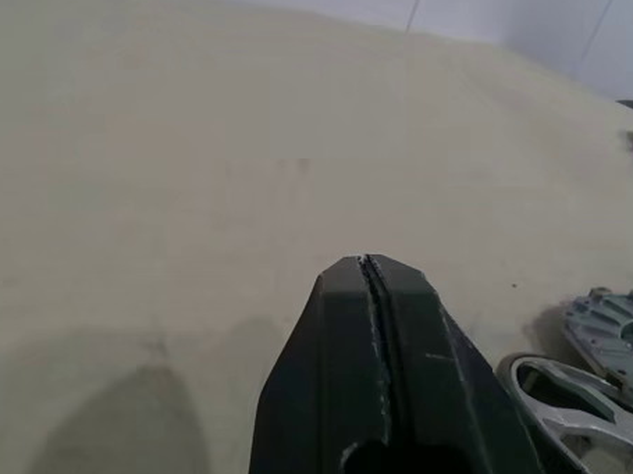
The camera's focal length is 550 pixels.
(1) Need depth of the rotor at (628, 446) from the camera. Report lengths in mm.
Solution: around 125 mm
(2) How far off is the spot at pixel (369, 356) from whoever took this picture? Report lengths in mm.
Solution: around 67 mm
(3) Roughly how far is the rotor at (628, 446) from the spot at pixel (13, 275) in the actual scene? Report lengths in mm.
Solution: around 160 mm
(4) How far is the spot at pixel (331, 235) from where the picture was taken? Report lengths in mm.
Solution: around 210 mm
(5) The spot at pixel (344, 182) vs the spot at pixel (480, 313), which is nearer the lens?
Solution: the spot at pixel (480, 313)
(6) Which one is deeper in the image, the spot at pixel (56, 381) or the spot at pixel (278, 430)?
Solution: the spot at pixel (56, 381)
